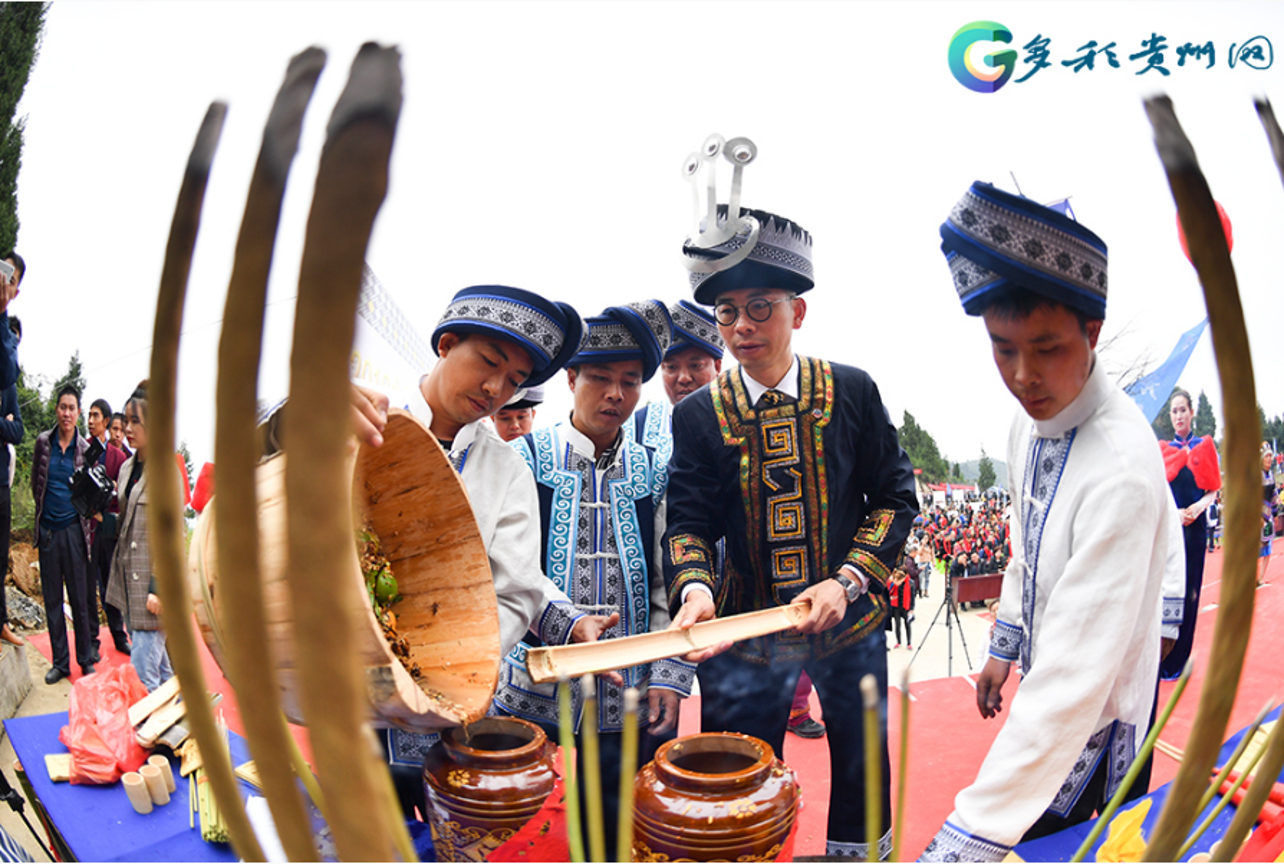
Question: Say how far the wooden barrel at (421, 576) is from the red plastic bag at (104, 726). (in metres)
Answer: 1.418 metres

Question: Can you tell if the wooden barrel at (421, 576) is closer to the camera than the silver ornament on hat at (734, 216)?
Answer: yes

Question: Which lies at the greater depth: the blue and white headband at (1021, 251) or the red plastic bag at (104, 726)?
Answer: the red plastic bag

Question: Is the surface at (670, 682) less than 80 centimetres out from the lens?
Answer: no

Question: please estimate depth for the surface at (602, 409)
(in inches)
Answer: 75.6 inches

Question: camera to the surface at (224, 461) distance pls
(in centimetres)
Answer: 44.8 centimetres

